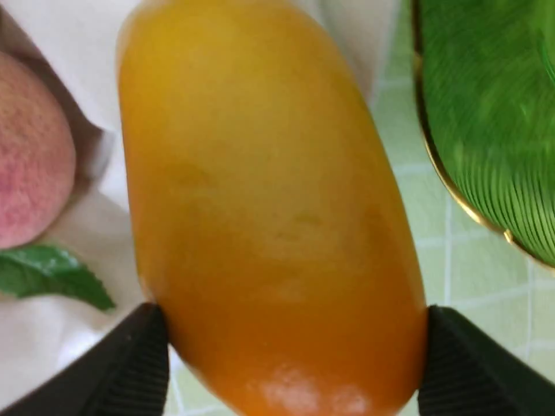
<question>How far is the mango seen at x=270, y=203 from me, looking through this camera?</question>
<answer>Roughly 10.1 centimetres.</answer>
